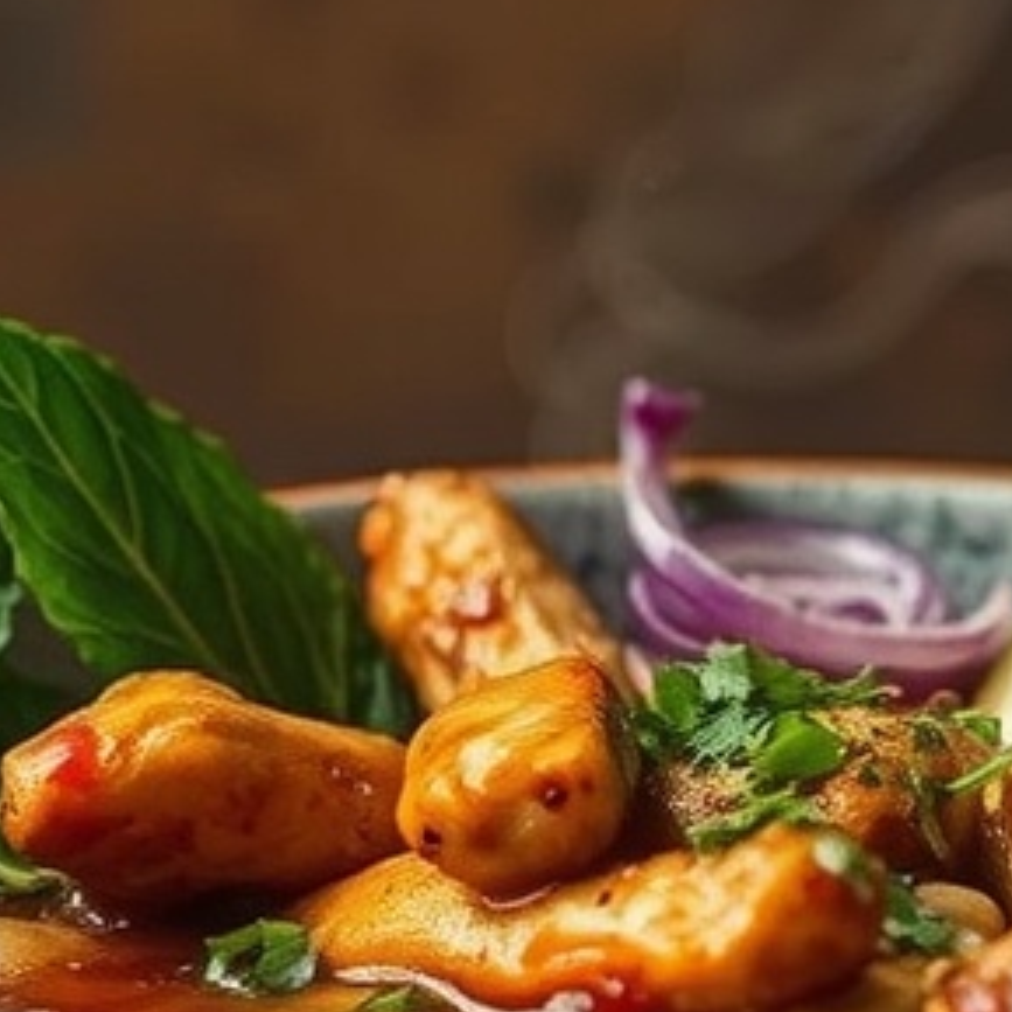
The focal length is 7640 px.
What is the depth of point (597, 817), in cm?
60.9
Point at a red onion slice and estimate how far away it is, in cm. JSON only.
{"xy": [789, 579], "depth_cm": 71.3}
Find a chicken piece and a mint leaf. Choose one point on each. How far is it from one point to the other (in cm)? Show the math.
Chicken piece: pixel (625, 926), depth ~ 59.1 cm
Mint leaf: pixel (148, 530), depth ~ 68.0 cm
Gap across the image ~ 5.0 cm
Depth gap = 68.0 - 59.1 = 8.9 cm
Total distance = sqrt(gap across the image**2 + depth gap**2) = sqrt(5.0**2 + 8.9**2) = 10.2 cm
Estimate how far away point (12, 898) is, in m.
0.65
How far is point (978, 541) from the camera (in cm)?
71.4
